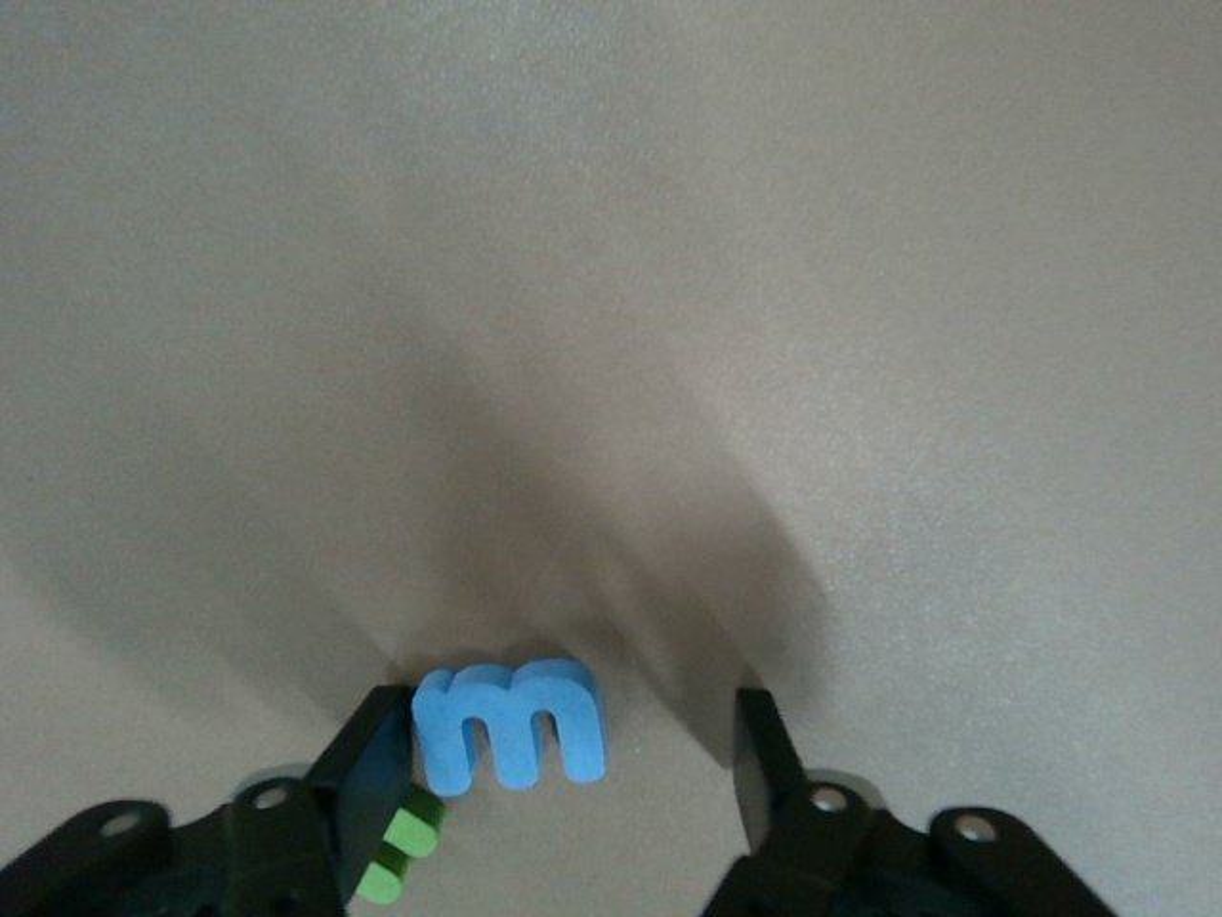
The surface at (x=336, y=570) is 0.0 centimetres above the tabletop.
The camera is 13.7 centimetres above the tabletop.
